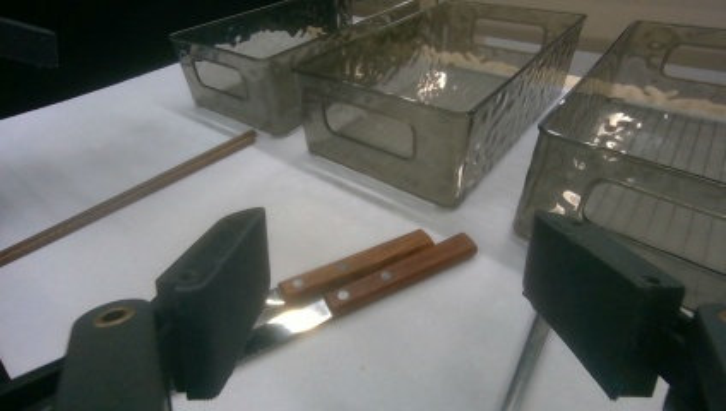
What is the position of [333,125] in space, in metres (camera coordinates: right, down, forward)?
(-0.024, -0.069, 0.318)

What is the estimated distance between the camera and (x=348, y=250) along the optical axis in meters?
0.246

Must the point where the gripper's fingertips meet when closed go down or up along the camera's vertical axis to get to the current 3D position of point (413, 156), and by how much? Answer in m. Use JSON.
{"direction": "up", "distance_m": 0.043}

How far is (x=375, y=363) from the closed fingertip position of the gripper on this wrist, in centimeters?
10.3

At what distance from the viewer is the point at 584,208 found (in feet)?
0.721

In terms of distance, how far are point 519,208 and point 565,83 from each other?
0.904 feet

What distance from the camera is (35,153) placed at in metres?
0.363

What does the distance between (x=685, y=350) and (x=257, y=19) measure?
1.670ft

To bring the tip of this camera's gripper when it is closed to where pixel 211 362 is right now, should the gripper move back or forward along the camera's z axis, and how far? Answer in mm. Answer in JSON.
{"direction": "back", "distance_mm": 44}

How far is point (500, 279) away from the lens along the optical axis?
0.724ft

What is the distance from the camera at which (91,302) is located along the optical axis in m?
0.224

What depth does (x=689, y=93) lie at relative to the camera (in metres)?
0.347

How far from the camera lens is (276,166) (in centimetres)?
32.4

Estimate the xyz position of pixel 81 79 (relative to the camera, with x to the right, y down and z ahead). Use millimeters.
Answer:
(-454, -206, 598)

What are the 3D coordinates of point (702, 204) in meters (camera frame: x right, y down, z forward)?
(0.149, -0.001, 0.162)

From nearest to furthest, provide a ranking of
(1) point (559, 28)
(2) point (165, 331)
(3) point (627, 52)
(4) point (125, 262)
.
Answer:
1. (2) point (165, 331)
2. (4) point (125, 262)
3. (3) point (627, 52)
4. (1) point (559, 28)

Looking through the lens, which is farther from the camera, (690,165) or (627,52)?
(627,52)

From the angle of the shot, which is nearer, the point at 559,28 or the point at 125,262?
the point at 125,262

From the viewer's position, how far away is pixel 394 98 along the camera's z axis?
0.783 feet

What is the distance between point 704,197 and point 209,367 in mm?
202

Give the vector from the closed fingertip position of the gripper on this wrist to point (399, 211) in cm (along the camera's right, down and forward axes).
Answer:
(1.9, -0.5, 15.9)

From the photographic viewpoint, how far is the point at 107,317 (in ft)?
0.209

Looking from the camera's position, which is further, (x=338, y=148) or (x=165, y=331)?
(x=338, y=148)

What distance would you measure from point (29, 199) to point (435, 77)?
0.417 metres

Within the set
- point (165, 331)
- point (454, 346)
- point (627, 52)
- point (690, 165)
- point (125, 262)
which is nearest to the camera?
point (165, 331)

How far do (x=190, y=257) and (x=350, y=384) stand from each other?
13.4 centimetres

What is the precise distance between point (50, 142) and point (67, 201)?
0.124 m
